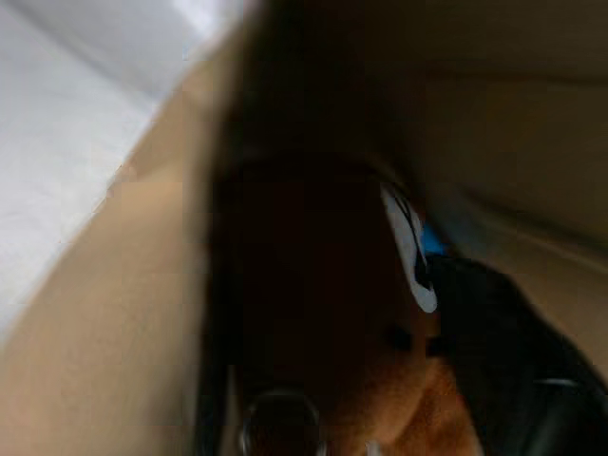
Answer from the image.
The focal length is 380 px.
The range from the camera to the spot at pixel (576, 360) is 7 cm.
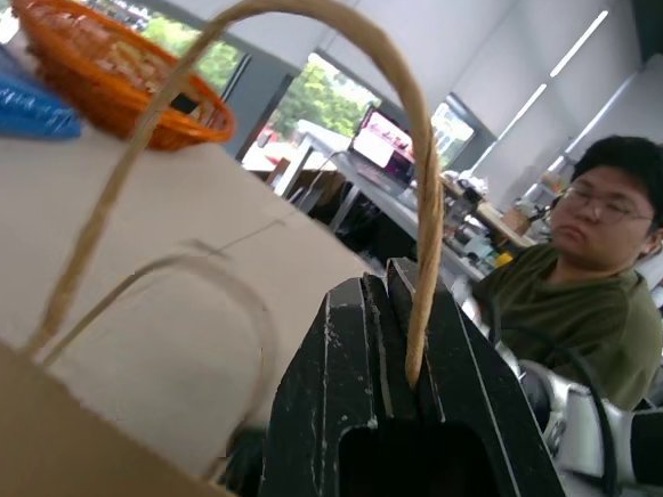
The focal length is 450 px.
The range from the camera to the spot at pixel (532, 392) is 29 cm.
